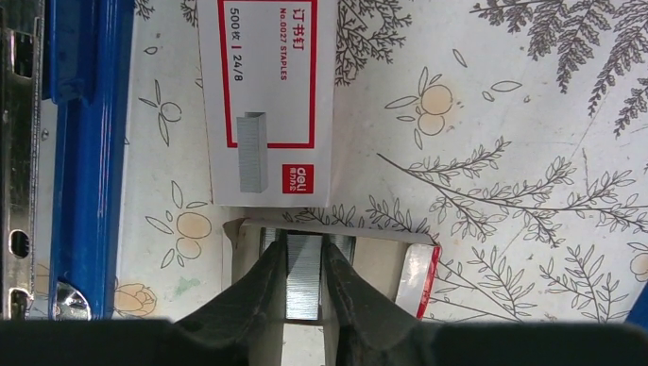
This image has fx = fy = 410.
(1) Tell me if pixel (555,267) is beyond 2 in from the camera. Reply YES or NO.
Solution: YES
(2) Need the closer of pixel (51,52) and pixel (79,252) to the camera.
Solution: Pixel (51,52) is closer.
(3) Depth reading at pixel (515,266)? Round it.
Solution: 6 in from the camera.
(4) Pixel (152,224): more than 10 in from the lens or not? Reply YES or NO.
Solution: NO
